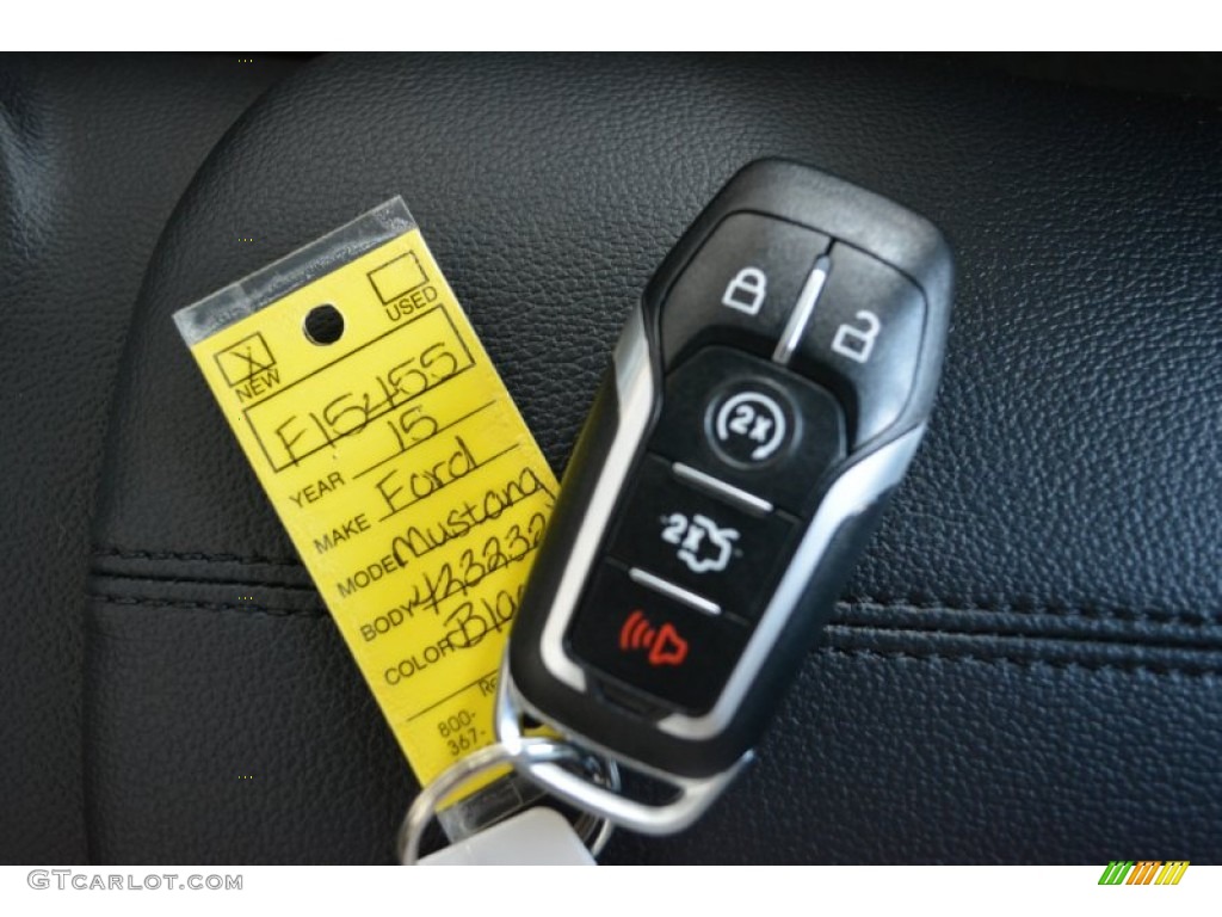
The black car key fob near (727, 482) lies at roughly 0.195 metres from the camera.
The metal key ring near (482, 767) lies at roughly 0.203 metres from the camera.
The surface at (155, 142) lies at roughly 0.250 metres from the camera.
The surface at (587, 573) lies at roughly 0.198 metres from the camera.
The surface at (204, 656) lies at roughly 0.221 metres from the camera.
The surface at (806, 521) lies at roughly 0.196 metres from the camera.
